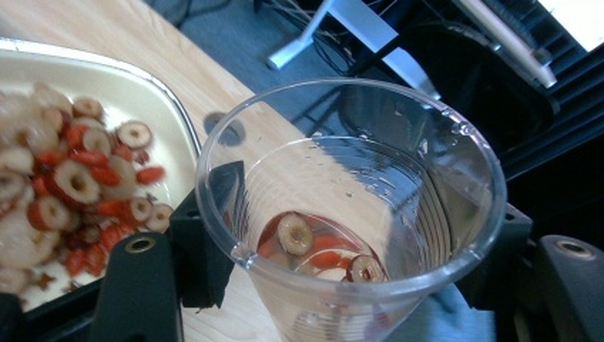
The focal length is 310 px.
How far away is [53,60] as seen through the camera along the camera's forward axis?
0.157 metres

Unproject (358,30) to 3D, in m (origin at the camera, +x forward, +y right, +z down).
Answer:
(1.694, 0.312, -0.769)

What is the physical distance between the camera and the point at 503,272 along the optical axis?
7.2cm

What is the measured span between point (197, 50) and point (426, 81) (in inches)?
63.16

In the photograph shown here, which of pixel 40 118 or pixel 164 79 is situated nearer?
pixel 40 118

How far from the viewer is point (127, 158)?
162 millimetres

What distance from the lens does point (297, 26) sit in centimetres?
188.9

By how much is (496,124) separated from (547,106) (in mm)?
146

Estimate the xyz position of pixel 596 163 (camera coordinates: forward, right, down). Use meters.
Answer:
(1.448, 1.386, -0.036)

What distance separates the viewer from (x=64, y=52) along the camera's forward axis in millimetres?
161

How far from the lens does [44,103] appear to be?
0.149 m

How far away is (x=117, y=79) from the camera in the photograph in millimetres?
174

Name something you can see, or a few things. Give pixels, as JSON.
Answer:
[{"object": "clear cup", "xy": [349, 214]}]

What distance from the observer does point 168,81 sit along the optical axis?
1.166ft

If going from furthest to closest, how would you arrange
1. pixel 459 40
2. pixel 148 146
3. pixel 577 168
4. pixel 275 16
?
pixel 275 16 > pixel 577 168 > pixel 459 40 > pixel 148 146

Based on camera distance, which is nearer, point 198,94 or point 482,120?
point 198,94

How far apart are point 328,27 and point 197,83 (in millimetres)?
1773

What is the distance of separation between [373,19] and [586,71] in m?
0.992
